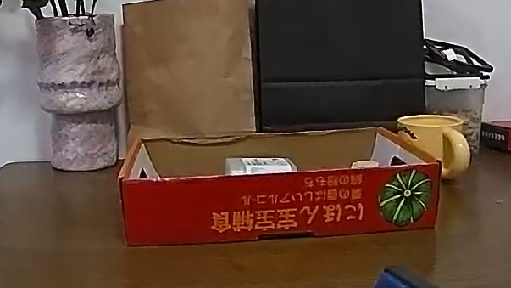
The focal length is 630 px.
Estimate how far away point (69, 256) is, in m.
0.608
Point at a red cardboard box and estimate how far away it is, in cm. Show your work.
Position in the image: (179, 194)
Edge pixels: (120, 193), (439, 178)
Size in pixels = √((439 - 120)² + (193 - 178)²) = 319 px
Physical size ≈ 32.4 cm
Distance = focal length · physical size / size in pixels = 630 · 32.4 / 319 = 64.0 cm
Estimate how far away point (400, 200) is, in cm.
61.3
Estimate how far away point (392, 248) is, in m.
0.572
